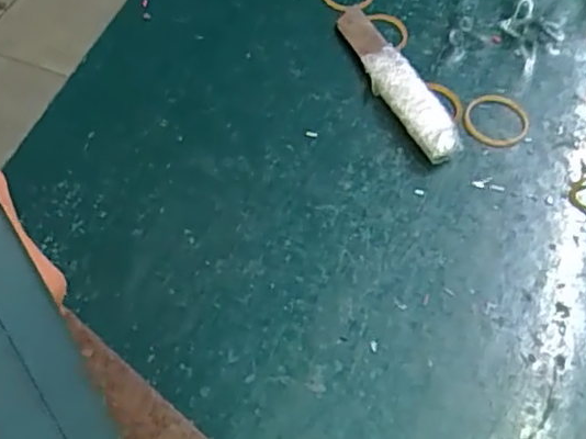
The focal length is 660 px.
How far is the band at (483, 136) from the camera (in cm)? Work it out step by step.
Edges: (462, 121), (529, 121)
True size ≈ 3.1 cm
Apparent size = 529 - 462 = 67 px
Distance from the camera = focal length · true size / apparent size = 660 · 3.1 / 67 = 30.5 cm
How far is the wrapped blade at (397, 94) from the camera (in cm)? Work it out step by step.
Edges: (340, 15), (453, 153)
True size ≈ 8.6 cm
Apparent size = √((453 - 340)² + (153 - 15)²) = 178 px
Distance from the camera = focal length · true size / apparent size = 660 · 8.6 / 178 = 31.9 cm
